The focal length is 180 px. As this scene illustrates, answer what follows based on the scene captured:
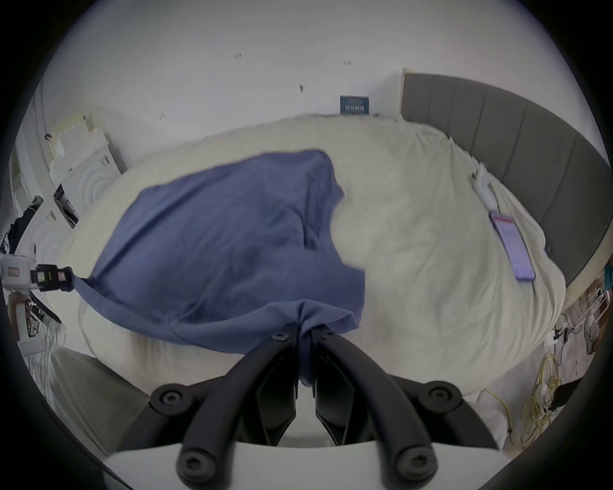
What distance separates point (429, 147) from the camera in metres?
0.44

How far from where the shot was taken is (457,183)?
31.8cm

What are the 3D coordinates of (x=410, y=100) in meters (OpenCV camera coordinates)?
(0.532, -0.747, 0.638)

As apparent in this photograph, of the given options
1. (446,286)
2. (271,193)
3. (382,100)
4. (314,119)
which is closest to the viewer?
(446,286)

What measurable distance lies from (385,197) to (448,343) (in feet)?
0.84

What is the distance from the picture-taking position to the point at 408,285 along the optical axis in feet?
0.67

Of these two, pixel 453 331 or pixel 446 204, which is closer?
pixel 453 331

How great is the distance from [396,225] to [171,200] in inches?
18.75

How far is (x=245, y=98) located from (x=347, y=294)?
1.18 m

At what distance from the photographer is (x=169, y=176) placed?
495 millimetres

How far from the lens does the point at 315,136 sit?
531 millimetres

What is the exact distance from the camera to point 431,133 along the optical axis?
505 mm

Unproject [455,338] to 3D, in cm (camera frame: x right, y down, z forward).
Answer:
(18.0, 11.3, 15.2)

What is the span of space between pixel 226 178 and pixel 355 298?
363 millimetres

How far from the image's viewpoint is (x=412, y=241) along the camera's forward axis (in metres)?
0.24

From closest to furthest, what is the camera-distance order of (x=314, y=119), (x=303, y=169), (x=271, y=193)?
(x=271, y=193)
(x=303, y=169)
(x=314, y=119)

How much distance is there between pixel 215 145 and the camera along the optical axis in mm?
639

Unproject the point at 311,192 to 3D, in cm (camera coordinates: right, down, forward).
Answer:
(0.8, -9.3, 31.2)

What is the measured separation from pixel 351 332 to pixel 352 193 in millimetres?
241

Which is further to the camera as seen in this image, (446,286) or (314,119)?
(314,119)

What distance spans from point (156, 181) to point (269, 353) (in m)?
0.75

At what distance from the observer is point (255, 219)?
0.28m

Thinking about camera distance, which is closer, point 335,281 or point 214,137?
point 335,281
